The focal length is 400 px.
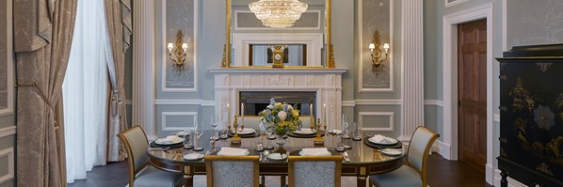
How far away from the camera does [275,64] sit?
5.98 meters

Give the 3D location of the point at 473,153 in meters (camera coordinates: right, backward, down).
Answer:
(2.54, -5.32, 0.80)

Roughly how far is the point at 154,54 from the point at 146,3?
2.58ft

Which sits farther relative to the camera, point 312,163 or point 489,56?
point 489,56

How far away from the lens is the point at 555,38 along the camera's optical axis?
3.52m

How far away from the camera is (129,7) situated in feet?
18.4

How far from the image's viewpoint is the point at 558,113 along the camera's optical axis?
109 inches

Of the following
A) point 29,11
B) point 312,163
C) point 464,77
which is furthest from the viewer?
point 464,77

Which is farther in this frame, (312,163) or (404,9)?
(404,9)

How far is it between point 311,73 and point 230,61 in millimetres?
1230

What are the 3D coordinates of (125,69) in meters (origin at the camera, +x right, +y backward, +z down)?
(-2.38, -6.12, -0.37)

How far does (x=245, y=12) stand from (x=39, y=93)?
3261mm

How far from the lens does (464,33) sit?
216 inches

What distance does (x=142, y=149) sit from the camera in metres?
3.50

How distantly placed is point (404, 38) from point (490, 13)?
1602 millimetres

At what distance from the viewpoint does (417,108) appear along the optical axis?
6.18m

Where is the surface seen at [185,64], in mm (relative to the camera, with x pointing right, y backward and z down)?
(-1497, -6282, -457)

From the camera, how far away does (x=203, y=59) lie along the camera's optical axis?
6.13 metres

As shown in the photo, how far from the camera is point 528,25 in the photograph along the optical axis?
3.85 metres

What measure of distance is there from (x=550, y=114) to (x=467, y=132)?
273cm

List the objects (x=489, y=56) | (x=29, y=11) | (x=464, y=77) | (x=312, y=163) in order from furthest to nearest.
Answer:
(x=464, y=77) → (x=489, y=56) → (x=29, y=11) → (x=312, y=163)

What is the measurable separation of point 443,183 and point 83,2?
4.77 meters

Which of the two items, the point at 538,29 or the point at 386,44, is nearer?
the point at 538,29
